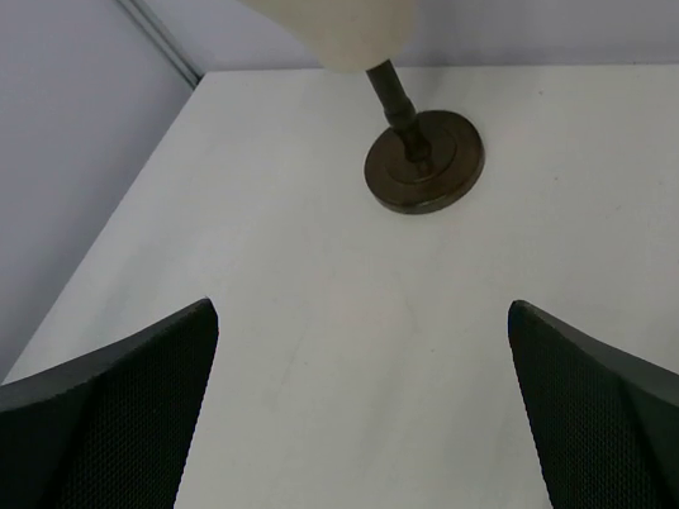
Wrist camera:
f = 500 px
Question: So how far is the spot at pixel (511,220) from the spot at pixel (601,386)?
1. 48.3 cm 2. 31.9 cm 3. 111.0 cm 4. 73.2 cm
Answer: 1.

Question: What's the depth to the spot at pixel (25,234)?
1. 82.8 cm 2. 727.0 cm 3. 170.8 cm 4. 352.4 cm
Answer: 1.

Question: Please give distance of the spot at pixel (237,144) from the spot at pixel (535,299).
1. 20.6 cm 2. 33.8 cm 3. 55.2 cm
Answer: 3.

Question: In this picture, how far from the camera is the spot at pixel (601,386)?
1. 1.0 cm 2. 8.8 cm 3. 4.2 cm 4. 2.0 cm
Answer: 2.

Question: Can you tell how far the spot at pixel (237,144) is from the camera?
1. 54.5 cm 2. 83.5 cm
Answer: 2.

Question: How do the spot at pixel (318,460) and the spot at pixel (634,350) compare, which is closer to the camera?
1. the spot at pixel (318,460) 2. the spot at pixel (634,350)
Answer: 2.

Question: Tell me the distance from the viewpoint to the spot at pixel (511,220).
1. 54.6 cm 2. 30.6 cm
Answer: 1.

